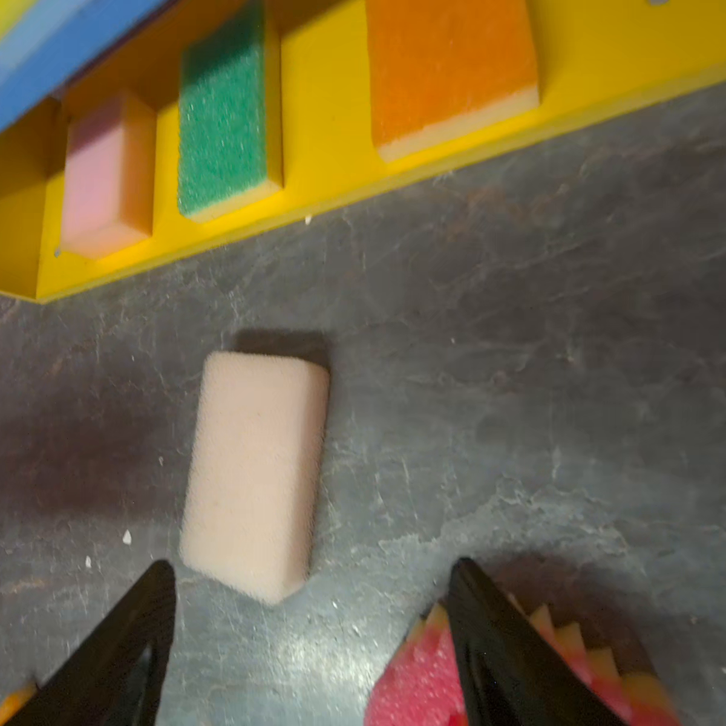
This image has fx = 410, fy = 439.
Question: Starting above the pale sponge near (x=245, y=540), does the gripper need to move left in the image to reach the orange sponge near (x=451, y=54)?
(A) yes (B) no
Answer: B

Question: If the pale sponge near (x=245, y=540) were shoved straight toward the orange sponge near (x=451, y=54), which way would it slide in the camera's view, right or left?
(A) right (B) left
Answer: A

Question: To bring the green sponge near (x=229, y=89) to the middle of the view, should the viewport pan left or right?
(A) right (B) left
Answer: B

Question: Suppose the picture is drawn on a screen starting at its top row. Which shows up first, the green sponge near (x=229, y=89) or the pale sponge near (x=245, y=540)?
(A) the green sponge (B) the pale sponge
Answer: A

